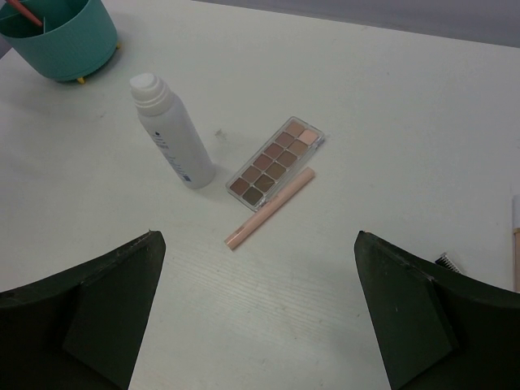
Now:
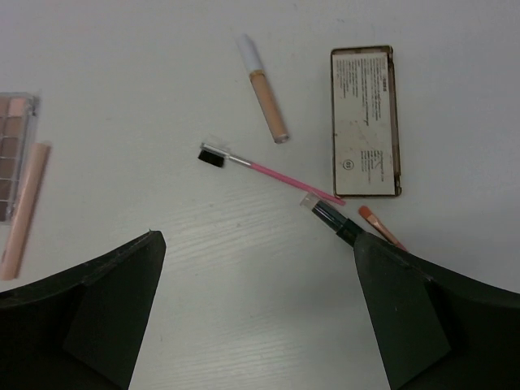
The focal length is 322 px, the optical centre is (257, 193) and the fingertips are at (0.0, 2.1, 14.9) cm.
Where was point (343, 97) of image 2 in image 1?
out of view
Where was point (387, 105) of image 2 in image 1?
out of view
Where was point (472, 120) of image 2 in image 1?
out of view
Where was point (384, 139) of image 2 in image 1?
out of view
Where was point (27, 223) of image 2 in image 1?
[268, 216]
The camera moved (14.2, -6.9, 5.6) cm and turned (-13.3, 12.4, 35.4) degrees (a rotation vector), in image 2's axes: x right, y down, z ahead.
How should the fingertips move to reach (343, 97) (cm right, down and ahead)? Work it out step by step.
Match in image 1: out of view, so can't triangulate
Estimated depth: about 26.4 cm
Right of the camera = (x - centre x) * depth / focal length = (343 - 257) * 26.4 / 322 = 7.1 cm
Down from the camera = (y - centre y) * depth / focal length = (97 - 193) * 26.4 / 322 = -7.9 cm
From the fingertips = (right, down, depth) - fingertips = (7.1, -7.9, 26.4) - (0.0, 2.1, 14.9) = (7.1, -10.0, 11.5) cm
Is that point where the fingertips would close? no
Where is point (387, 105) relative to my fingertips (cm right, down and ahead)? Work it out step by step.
Match in image 1: out of view, so can't triangulate
Estimated depth: about 25.8 cm
Right of the camera: about 10.6 cm
Down from the camera: about -7.2 cm
From the fingertips = (right, down, depth) - fingertips = (10.6, -7.2, 25.8) - (0.0, 2.1, 14.9) = (10.6, -9.3, 10.9) cm
Is that point where the fingertips would close? no
